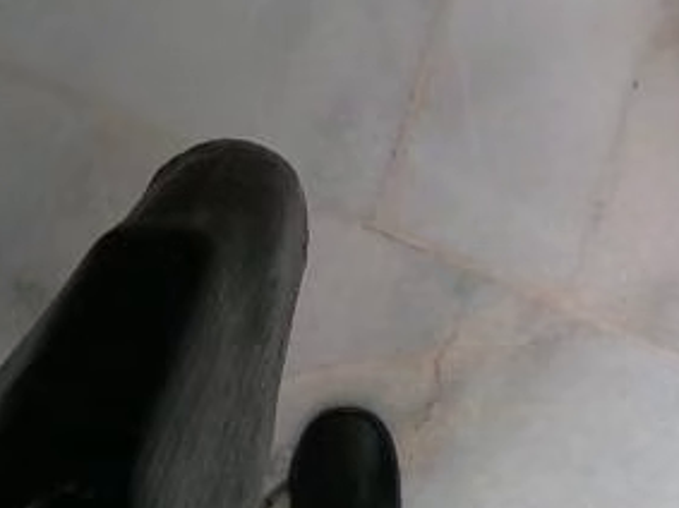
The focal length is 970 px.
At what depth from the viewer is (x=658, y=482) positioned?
25.90 inches

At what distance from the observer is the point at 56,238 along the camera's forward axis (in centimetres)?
67.9

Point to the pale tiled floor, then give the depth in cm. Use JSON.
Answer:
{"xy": [665, 8], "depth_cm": 66.5}

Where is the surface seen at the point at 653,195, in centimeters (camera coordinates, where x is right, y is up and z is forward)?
(22.2, 4.0, 66.1)

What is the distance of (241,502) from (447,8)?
62.3 centimetres

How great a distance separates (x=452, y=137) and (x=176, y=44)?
201 mm

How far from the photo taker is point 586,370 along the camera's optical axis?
0.661 m

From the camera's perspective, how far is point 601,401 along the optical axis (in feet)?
2.167

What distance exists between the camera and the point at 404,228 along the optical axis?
669mm

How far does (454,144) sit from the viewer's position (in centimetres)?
66.8

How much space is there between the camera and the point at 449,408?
26.21 inches

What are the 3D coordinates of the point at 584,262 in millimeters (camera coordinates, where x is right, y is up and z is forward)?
(170, -7, 663)

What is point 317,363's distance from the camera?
671 mm

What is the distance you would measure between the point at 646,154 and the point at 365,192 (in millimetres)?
200

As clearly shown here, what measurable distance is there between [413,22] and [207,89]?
5.91 inches
